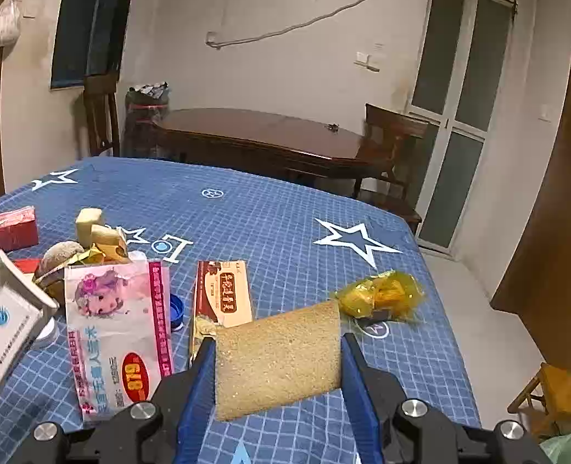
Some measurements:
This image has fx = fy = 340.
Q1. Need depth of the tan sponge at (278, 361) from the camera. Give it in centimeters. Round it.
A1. 11 cm

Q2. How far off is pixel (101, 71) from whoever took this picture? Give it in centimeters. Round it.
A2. 189 cm

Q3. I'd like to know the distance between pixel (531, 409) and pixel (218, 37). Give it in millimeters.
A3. 2770 mm

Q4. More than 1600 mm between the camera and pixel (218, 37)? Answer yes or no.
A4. Yes

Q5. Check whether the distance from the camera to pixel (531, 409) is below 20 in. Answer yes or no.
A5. No

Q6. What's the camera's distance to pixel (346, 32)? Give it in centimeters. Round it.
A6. 191 cm

